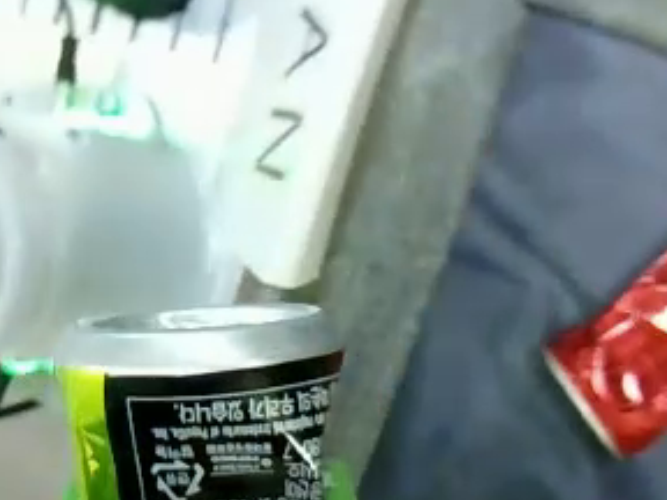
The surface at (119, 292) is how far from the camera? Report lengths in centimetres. 34.6 cm or so.
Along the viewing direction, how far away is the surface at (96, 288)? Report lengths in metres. I'd estimate 0.335 m.
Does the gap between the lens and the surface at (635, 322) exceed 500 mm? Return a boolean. false
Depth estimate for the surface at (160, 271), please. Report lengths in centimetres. 36.9 cm or so.
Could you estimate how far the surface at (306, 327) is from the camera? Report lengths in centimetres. Looks like 12.5 cm.
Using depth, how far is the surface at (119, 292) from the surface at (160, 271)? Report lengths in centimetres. Looks like 2.8 cm.
